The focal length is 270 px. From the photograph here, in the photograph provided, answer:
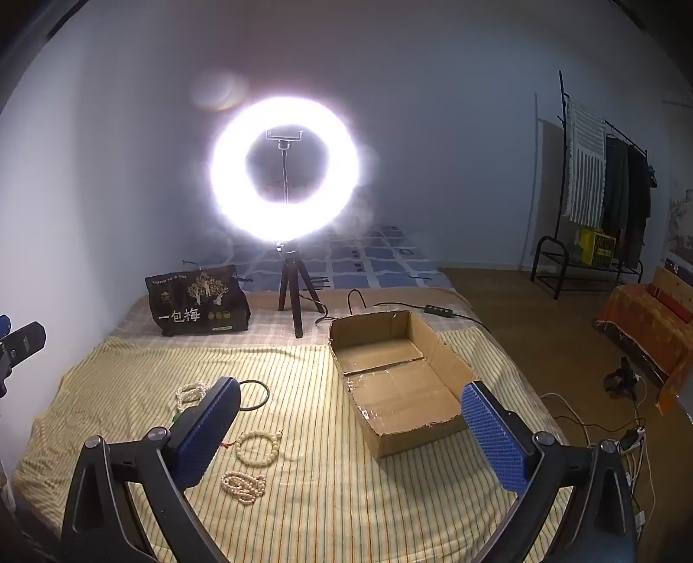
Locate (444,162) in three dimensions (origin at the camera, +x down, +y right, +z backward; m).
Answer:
(-0.955, 0.660, -1.579)

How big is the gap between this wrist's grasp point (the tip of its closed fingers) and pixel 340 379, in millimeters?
320

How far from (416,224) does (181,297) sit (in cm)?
162.5

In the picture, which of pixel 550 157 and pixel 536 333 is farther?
pixel 550 157

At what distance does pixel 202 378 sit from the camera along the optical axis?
1.378 feet

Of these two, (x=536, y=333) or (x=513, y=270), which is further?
(x=513, y=270)

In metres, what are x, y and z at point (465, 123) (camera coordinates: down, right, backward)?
(-1.247, 0.821, -1.436)

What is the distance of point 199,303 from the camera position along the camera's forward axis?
52.5cm

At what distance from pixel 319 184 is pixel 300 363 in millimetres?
335

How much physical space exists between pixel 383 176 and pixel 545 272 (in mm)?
1633

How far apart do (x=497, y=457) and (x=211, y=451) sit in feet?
0.329

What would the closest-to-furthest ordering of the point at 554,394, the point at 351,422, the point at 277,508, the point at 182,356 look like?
the point at 277,508 → the point at 351,422 → the point at 182,356 → the point at 554,394

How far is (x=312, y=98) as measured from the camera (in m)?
1.357

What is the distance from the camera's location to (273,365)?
46.1 cm

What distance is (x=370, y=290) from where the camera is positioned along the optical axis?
2.454 feet

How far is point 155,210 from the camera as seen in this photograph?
714 mm

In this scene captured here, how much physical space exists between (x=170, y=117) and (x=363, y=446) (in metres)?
1.200

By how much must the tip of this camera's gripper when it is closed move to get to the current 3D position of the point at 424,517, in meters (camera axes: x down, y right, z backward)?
(0.207, 0.083, -0.088)

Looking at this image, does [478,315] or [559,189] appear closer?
[478,315]

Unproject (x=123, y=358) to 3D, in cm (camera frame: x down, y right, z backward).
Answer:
(12.9, -50.6, -42.9)

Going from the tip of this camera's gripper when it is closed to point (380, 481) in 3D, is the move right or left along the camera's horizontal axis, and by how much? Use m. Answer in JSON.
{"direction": "right", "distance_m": 0.037}

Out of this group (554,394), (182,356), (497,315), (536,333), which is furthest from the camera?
(497,315)

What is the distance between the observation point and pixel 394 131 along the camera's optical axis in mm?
1486

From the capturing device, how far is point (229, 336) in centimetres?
54.1

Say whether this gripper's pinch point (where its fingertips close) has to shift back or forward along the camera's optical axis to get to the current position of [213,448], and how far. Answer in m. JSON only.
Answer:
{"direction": "back", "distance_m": 0.052}

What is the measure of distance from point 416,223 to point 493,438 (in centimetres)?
186.0

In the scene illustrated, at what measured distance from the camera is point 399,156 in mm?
1565
